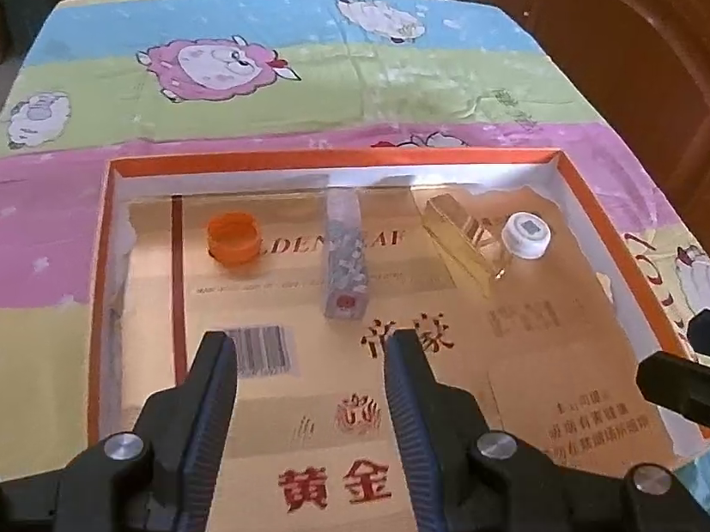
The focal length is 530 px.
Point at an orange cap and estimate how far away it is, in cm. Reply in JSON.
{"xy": [235, 238], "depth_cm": 29.0}
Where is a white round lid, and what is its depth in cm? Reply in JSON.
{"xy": [526, 234], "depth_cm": 30.5}
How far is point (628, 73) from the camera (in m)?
0.69
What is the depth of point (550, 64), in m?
0.52
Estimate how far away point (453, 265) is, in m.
0.30
